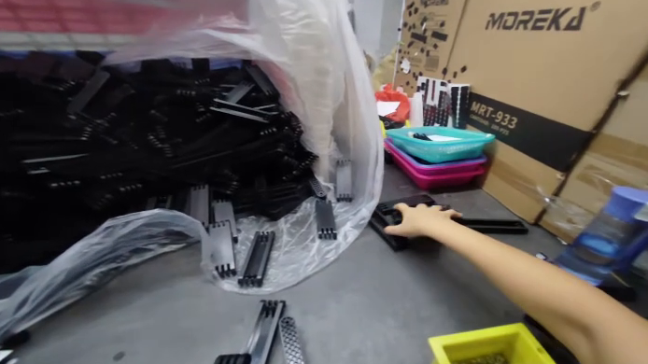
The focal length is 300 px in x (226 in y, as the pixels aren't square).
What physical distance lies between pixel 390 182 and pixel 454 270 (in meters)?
0.35

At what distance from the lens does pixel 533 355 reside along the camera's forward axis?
298 mm

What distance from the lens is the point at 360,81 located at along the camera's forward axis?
1.661 ft

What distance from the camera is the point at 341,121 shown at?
26.86 inches

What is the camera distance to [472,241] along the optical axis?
38.4cm

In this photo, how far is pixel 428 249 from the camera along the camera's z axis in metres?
0.53

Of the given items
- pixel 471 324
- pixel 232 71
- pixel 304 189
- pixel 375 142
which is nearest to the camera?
pixel 471 324

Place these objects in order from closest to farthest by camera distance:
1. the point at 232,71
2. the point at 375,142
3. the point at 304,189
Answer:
1. the point at 375,142
2. the point at 304,189
3. the point at 232,71

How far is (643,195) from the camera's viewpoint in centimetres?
33.1

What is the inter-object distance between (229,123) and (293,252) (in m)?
0.40

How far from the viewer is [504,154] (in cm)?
62.1

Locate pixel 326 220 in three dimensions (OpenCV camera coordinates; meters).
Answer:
(0.009, 0.102, 0.605)

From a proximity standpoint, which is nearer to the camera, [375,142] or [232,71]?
[375,142]

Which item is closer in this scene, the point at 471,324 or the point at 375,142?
the point at 471,324

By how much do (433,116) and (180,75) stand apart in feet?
2.39

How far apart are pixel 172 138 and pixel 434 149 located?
58.5cm

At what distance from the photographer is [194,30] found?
1.972 ft

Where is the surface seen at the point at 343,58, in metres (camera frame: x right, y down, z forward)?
(0.036, -0.296, 0.533)

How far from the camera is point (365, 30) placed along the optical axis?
182.9 centimetres

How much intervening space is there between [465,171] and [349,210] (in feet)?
1.04

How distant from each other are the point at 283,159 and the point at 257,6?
0.35 m

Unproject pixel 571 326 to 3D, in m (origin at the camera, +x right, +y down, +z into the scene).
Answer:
(0.224, 0.172, 0.250)
